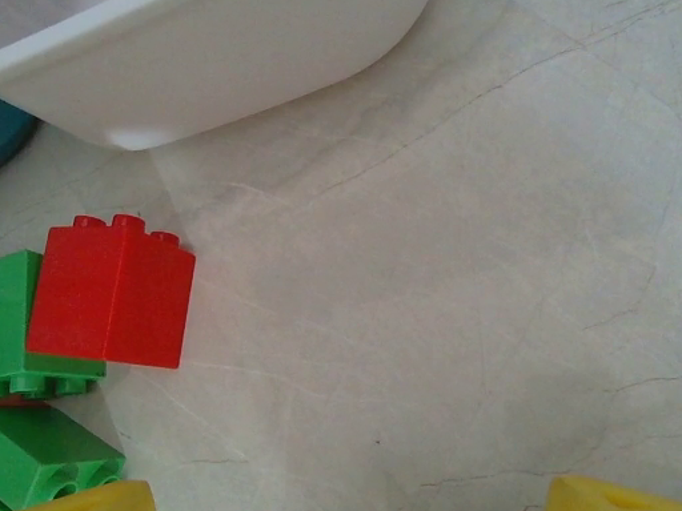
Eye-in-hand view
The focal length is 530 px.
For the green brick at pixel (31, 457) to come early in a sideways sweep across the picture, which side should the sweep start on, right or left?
Left
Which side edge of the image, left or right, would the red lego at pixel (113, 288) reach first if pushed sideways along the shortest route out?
Left
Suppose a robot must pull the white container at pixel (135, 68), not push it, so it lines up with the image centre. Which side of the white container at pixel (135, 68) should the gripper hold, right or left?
Right
